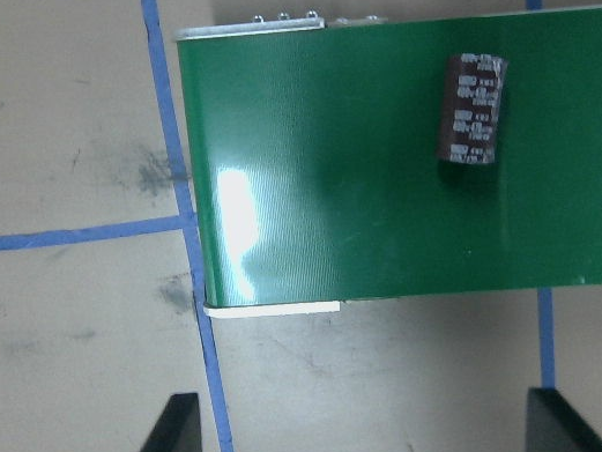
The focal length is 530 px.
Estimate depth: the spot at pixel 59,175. 37.7 cm
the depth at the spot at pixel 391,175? 29.3 cm
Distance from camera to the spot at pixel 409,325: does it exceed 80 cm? no
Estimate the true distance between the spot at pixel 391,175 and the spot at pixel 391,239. 3.7 cm
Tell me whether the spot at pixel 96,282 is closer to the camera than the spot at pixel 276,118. no
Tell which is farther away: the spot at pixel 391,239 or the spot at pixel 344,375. the spot at pixel 344,375
